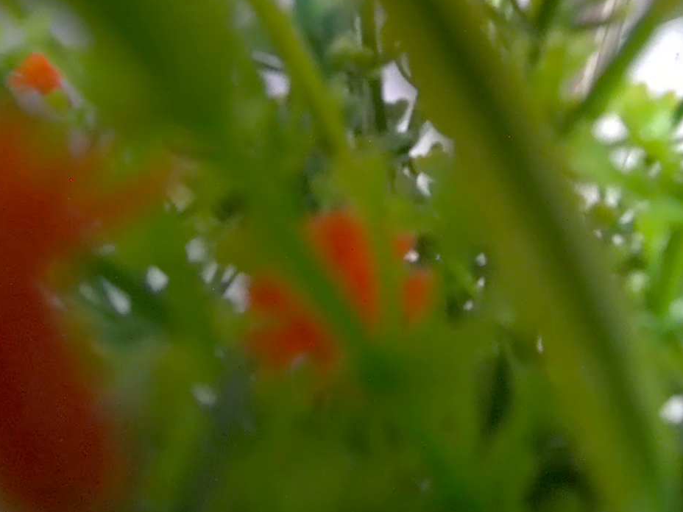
Camera distance of the surface at (611, 469)? Tell me briefly.
=> About 116 mm.
Could you estimate how far the surface at (207, 505) is from the camera? Tell me briefly.
=> 152 mm from the camera.
Find the distance between the surface at (611, 469) and the surface at (656, 0). Tell me briefly.
=> Estimated: 98 mm.
Estimate the distance between the camera and the surface at (213, 499). Tell me briefly.
=> Looks like 152 mm.
